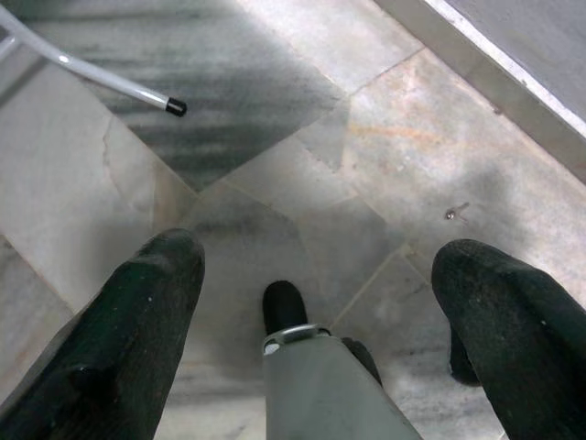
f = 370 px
Question: Where in the image do you see the marble floor, and how far from the camera (in millimetres)?
Answer: 385,156, 669 mm

Question: I want to know how far point 52,238 is from point 443,195. A rough figure will do.
Answer: Approx. 700 mm

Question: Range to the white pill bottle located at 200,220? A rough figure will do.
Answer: Can't see any white pill bottle

